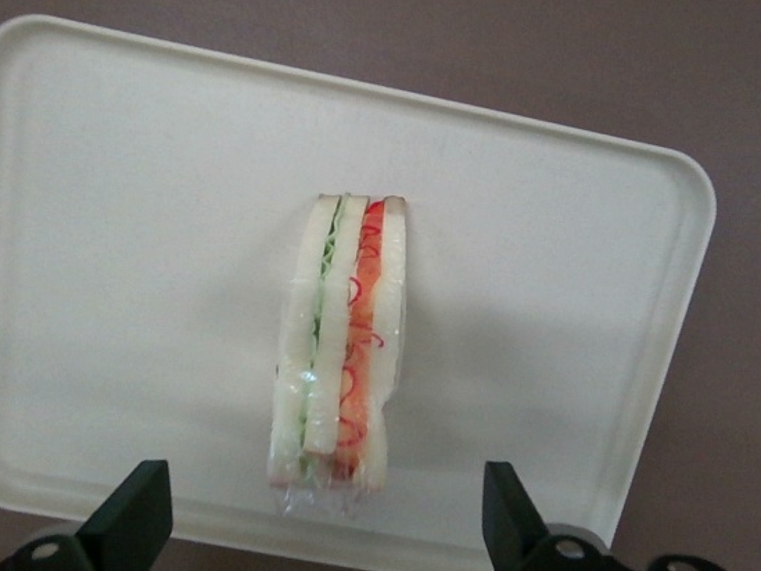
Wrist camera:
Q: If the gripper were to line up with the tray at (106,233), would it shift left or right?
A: Left.
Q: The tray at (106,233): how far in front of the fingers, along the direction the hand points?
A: 0.133 meters.
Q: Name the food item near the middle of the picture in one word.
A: Sandwich
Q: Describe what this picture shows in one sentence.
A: A plastic-wrapped sandwich with green and red-orange fillings lies on a white tray on a brown surface, with two black gripper fingers at the bottom edge.
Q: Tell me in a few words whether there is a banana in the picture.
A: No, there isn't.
